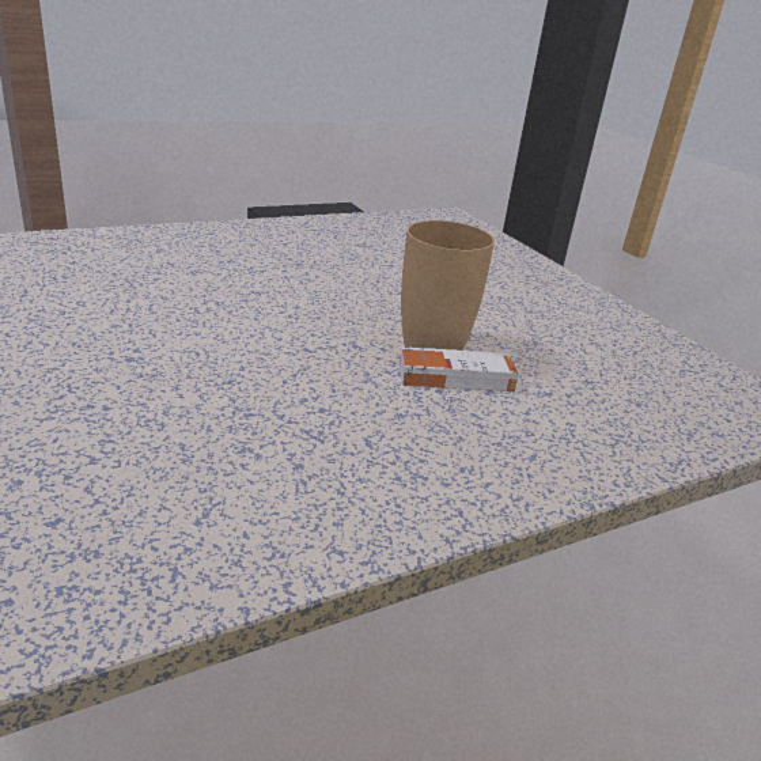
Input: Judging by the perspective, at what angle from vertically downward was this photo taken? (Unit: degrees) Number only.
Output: 60
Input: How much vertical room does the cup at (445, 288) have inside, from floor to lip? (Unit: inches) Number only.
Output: 5.1
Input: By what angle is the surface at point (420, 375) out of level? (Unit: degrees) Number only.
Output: 90
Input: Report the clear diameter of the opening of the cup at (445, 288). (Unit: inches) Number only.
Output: 3.5
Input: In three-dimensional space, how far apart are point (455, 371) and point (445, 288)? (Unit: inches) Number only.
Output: 3.4
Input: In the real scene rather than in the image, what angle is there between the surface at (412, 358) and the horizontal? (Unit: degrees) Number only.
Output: 1
